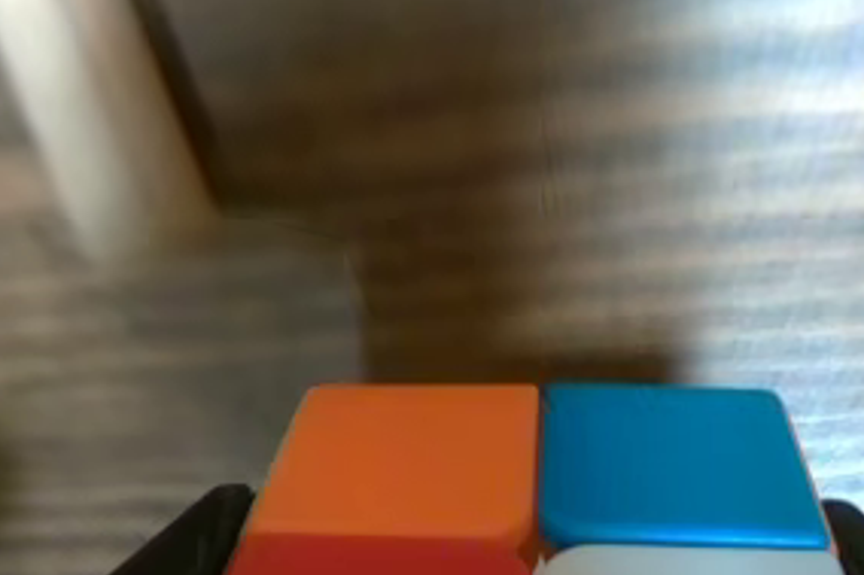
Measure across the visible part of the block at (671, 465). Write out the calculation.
True size ≈ 2.3 cm
Endpoints: (543, 464), (804, 468)
Size in the image = √((804 − 543)² + (468 − 464)²) = 261 px
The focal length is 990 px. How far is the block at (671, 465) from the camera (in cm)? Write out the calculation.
Distance = focal length × true size / size in the image = 990 × 2.3 / 261 = 8.7 cm
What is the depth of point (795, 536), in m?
0.079
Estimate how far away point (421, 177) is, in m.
0.122
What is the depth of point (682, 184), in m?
0.121
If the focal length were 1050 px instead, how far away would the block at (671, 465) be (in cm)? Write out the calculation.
Distance = focal length × true size / size in the image = 1050 × 2.3 / 261 = 9.3 cm
